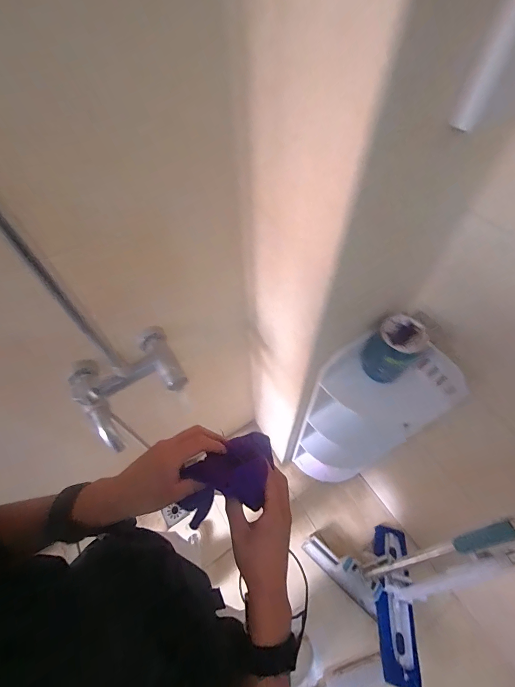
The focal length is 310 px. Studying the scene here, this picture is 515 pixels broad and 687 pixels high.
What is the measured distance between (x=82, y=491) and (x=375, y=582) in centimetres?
105.9

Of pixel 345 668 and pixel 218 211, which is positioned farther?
pixel 345 668

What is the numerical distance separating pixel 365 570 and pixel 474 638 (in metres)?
0.41

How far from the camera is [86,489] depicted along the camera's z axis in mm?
366

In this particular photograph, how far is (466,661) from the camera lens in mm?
965

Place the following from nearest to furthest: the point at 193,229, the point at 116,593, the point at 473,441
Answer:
the point at 116,593 < the point at 193,229 < the point at 473,441

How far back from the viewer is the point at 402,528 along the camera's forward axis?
1.18 meters

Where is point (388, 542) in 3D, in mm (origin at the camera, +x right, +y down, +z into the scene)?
(496, 755, 1175)

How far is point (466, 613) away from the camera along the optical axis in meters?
1.05

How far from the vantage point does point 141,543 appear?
510mm

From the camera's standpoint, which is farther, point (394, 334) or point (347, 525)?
point (347, 525)

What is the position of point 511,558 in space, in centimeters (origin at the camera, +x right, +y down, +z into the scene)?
(47.8, 40.5, 58.3)

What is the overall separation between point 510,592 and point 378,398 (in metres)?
0.86

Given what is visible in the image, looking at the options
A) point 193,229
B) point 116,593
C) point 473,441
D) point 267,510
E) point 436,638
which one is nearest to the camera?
point 267,510

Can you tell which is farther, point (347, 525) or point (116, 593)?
point (347, 525)

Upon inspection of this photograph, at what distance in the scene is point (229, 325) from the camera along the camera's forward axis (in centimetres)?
79.9

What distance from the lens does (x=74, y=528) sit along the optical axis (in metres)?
0.35

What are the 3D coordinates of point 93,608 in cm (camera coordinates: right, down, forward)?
(-23.6, 38.1, 44.5)

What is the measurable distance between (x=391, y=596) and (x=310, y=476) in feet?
1.49

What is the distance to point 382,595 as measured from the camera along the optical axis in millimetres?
1048

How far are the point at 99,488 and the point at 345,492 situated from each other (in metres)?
1.15

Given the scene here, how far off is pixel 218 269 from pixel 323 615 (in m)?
1.18

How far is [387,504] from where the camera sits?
121.6 centimetres
